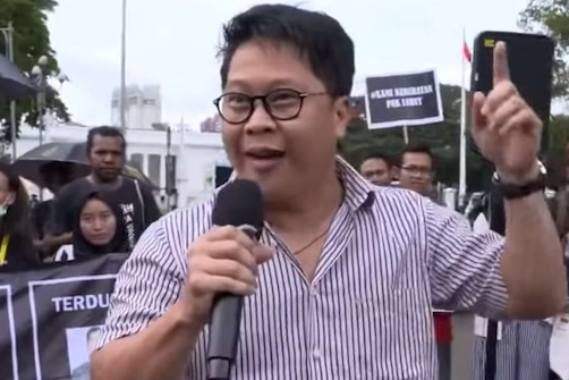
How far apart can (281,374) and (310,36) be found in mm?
581

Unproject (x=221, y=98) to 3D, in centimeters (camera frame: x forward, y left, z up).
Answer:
(188, 11, 16)

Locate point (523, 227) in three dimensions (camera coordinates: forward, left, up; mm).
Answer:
(1858, -409, -64)

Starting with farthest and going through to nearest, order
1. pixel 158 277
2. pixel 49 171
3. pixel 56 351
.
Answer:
pixel 49 171, pixel 56 351, pixel 158 277

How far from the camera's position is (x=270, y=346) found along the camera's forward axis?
73.0 inches

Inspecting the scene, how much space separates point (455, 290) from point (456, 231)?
113 millimetres

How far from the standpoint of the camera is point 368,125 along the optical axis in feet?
33.0

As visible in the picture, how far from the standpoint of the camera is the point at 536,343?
5.60m

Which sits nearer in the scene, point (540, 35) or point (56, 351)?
point (540, 35)

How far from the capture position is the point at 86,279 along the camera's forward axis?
4.84m

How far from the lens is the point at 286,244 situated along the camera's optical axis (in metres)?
1.92

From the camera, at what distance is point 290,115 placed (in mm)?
1834

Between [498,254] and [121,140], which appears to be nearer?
[498,254]

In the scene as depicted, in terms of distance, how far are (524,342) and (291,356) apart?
3932 mm

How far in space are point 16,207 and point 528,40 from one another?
9.26 ft

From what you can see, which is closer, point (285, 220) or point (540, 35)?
point (285, 220)

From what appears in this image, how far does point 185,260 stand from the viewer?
72.4 inches

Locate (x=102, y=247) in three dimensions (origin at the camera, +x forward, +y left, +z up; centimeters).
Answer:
(567, 93, -30)

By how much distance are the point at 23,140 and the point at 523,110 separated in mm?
38346

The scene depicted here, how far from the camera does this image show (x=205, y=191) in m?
34.8

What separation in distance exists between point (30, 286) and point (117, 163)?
1.81 m

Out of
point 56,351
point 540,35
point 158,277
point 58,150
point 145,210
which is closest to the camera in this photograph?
point 158,277

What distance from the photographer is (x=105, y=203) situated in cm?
577
